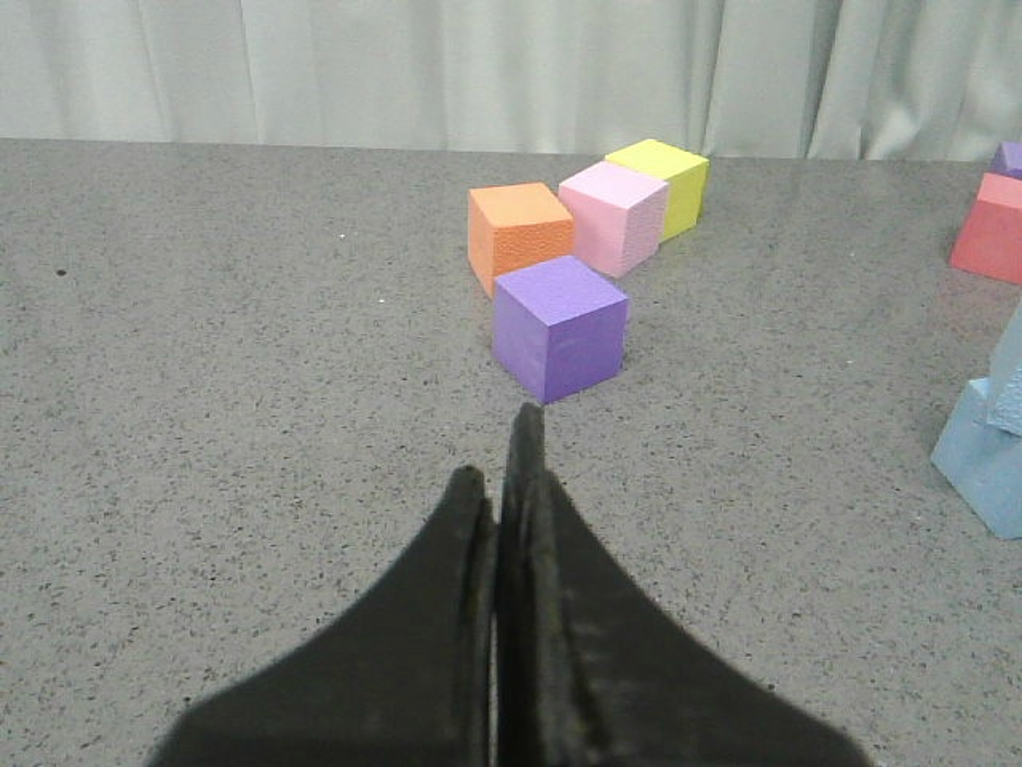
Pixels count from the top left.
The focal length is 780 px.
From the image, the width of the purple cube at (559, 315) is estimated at 8.9 cm.
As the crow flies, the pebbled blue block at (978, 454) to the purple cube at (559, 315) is 23.0 cm.
